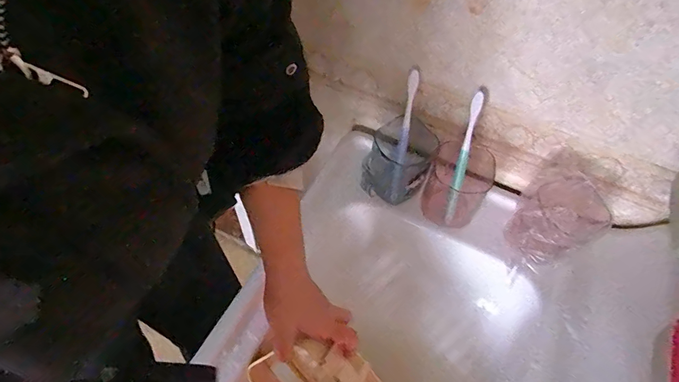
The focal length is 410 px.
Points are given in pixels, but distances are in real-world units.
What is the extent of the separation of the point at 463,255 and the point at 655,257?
0.745 ft

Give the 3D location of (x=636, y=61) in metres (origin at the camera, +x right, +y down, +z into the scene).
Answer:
(0.296, -0.128, 0.407)

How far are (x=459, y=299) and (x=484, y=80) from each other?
0.289 m

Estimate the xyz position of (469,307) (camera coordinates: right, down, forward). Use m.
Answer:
(0.175, 0.156, 0.549)

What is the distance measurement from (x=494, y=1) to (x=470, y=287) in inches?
13.88

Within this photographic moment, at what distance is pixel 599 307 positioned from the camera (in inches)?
19.85

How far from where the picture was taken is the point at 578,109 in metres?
0.477

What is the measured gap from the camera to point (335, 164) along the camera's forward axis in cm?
57.6

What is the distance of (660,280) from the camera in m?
0.487

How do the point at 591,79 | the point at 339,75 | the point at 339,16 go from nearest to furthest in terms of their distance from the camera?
the point at 591,79
the point at 339,16
the point at 339,75

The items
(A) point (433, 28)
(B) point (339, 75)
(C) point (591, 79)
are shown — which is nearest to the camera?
(C) point (591, 79)

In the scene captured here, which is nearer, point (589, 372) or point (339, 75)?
point (589, 372)

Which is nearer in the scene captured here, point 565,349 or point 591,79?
point 591,79

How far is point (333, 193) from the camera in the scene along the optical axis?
0.582 metres

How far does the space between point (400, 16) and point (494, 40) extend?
0.375 feet

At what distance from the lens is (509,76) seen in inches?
19.17

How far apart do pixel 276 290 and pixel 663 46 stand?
0.449m

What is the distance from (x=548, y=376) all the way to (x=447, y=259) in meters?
0.179

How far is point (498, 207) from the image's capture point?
23.26 inches

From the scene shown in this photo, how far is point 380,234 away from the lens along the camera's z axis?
589 millimetres

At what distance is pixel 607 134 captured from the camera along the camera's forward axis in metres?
0.482

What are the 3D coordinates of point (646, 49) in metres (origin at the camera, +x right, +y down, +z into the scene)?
(0.298, -0.137, 0.397)
